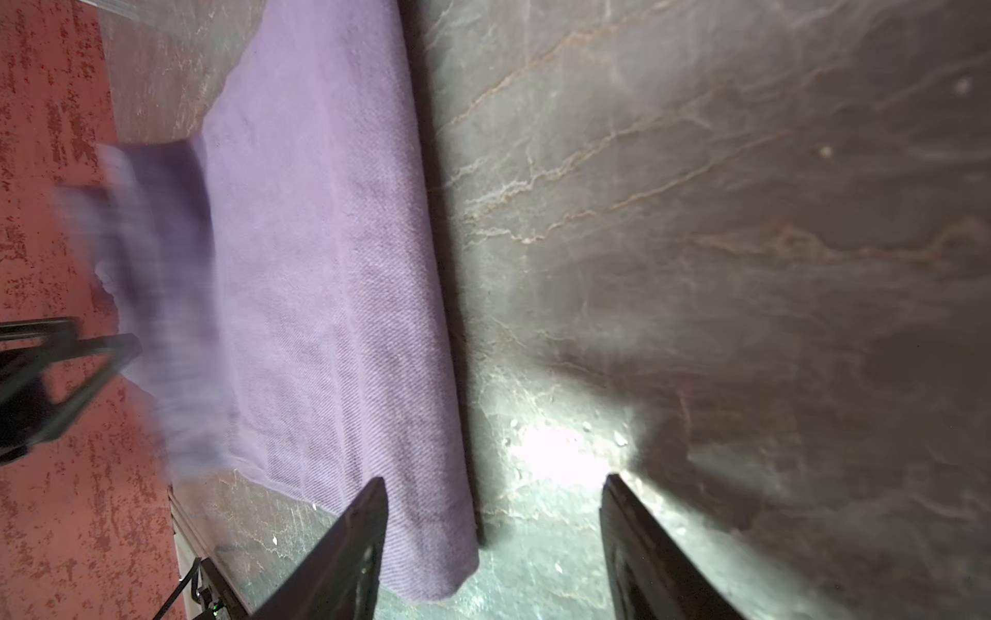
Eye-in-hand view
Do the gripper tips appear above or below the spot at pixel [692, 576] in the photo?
Above.

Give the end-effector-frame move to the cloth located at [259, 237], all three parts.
Left by 5.0in / up by 1.3in / forward by 4.8in.

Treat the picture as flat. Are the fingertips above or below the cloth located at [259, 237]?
Below.

